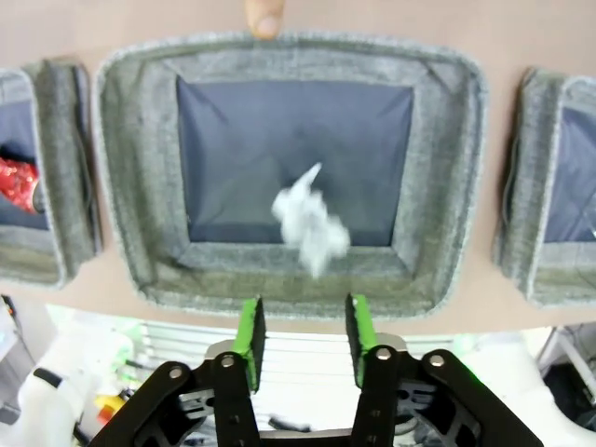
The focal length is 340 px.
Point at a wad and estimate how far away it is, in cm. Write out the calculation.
Location: (309, 224)
Opposite edges: (281, 235), (332, 214)
Size in pixels = √((332 − 281)² + (235 − 214)²) = 55 px
Physical size ≈ 5.3 cm
Depth = focal length × physical size ÷ size in pixels = 340 × 5.3 ÷ 55 = 32.8 cm
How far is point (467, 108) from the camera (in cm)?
22.1
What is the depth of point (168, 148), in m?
0.293
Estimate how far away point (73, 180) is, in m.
0.277
